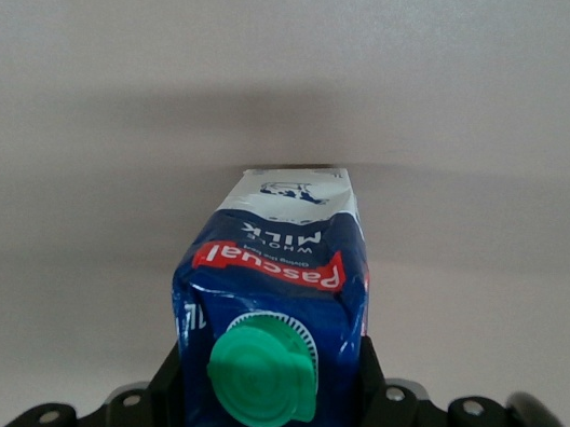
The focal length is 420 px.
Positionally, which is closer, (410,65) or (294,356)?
(294,356)

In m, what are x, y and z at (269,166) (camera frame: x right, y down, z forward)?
(-0.012, -0.037, 0.331)

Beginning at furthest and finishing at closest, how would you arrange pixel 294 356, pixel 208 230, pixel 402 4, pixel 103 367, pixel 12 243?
pixel 103 367
pixel 12 243
pixel 402 4
pixel 208 230
pixel 294 356

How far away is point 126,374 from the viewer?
1.383 ft

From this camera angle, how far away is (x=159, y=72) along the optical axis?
0.313m

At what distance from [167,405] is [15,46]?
0.312m

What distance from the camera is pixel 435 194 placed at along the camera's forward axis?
328 mm

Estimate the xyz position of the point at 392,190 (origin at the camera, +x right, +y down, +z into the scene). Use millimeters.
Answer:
(86, -19, 330)

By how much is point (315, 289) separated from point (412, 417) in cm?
4.7

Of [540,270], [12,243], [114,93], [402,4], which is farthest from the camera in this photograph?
[12,243]

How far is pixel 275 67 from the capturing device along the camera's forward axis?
0.997 ft

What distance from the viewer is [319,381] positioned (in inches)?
5.12

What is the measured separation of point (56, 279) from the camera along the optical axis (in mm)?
388

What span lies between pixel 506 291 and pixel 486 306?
0.072ft

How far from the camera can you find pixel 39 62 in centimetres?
31.7

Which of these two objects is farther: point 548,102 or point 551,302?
point 551,302

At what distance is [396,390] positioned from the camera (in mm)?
115

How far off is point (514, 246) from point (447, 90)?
0.144 meters

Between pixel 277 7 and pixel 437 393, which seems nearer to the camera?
pixel 277 7

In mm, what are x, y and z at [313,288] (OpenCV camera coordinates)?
(9, 25, 137)

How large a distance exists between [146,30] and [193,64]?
0.041 metres

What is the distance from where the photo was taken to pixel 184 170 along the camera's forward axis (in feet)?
1.112

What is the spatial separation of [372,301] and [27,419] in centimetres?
29.9
